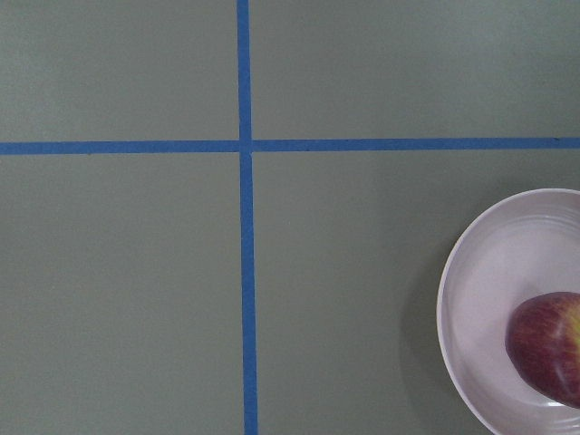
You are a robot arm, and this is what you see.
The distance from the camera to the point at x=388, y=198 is 35.4 centimeters.
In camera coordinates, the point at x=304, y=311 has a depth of 33.8 centimeters.
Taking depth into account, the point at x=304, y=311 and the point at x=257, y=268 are 5.1 centimeters apart.
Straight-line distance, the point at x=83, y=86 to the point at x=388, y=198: 27.2 centimeters.
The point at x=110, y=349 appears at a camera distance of 32.6 centimeters.
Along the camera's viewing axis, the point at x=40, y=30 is 35.6 centimeters out.
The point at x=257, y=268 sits 34.0 centimeters from the camera.
